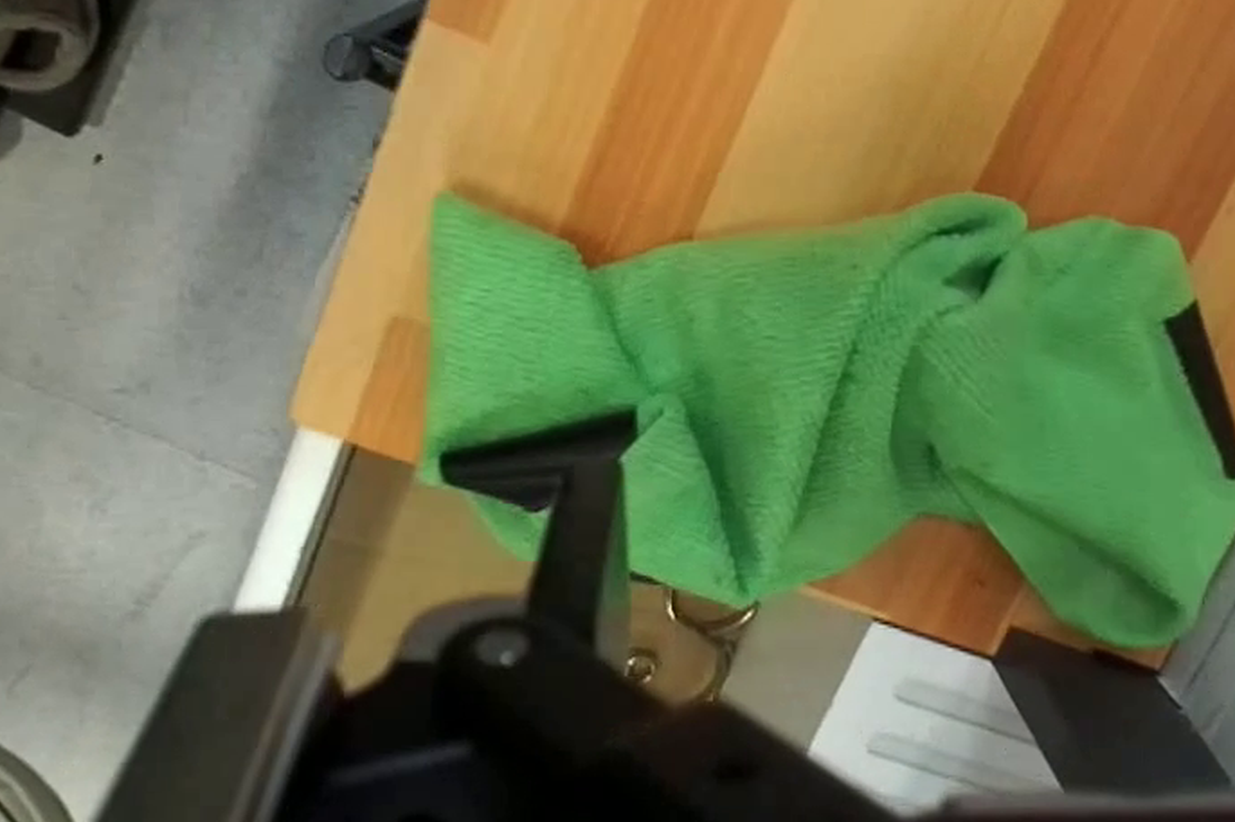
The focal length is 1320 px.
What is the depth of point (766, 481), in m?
0.311
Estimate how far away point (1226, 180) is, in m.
0.323
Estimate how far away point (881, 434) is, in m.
0.314
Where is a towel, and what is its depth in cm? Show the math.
Pixel: (940, 362)
Edge pixels: (815, 578), (854, 224)
Size in pixels = √((854 - 815)² + (578 - 224)²) = 356 px
Actual size ≈ 8.9 cm
Depth = focal length · actual size / size in pixels = 1320 · 8.9 / 356 = 33.0 cm
